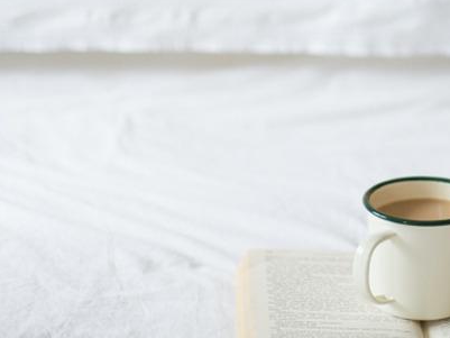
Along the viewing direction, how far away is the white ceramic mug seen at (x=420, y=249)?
102.1 centimetres.

